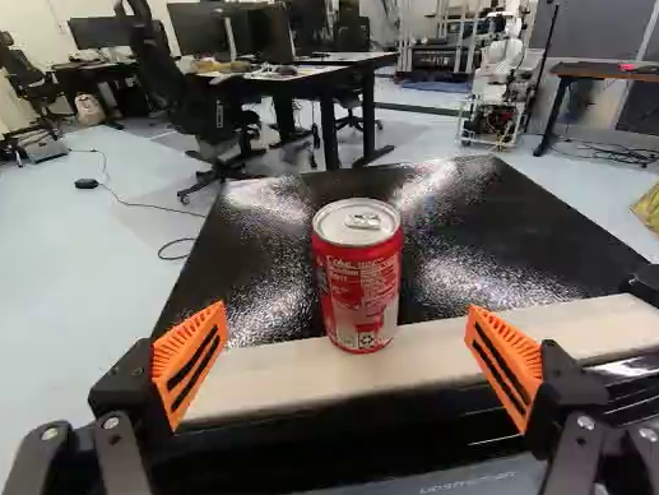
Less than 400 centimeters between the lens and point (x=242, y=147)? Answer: Yes
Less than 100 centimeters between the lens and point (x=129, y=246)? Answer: No
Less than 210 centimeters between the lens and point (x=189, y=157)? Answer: No
